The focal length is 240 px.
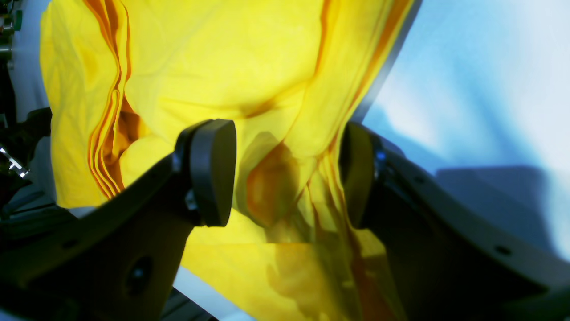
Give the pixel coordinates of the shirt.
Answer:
(231,57)

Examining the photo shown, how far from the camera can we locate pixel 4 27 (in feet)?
1.343

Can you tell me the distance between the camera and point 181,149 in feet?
0.264
